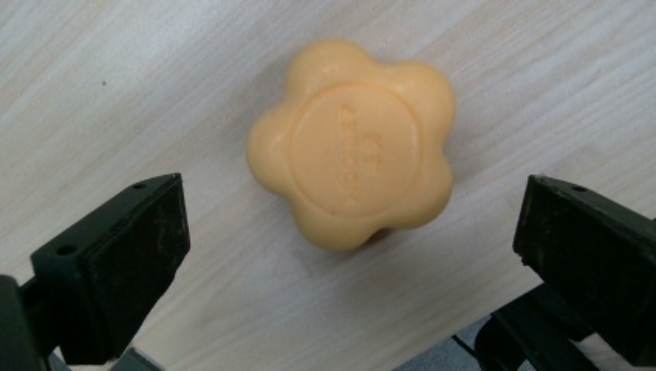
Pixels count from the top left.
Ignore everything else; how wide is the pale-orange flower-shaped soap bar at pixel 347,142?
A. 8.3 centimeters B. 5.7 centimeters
B

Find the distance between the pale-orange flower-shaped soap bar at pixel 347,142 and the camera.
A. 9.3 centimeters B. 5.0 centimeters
A

